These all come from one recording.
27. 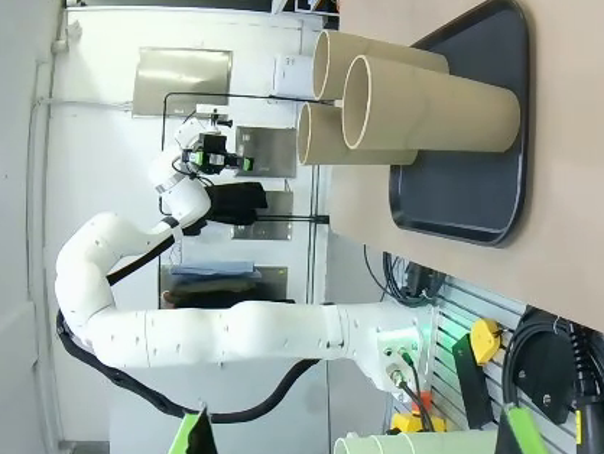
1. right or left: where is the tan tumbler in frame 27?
right
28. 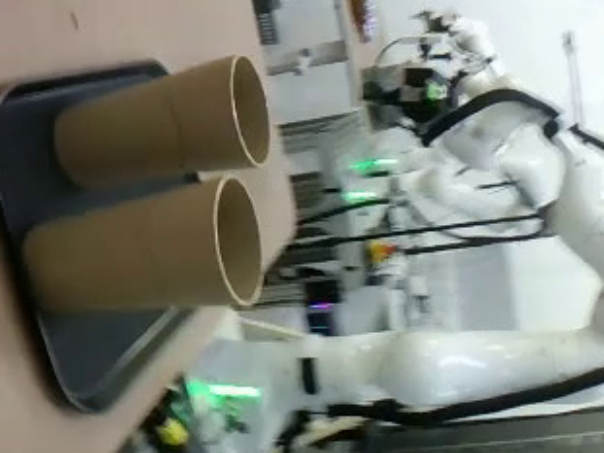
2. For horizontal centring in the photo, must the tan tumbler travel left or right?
right
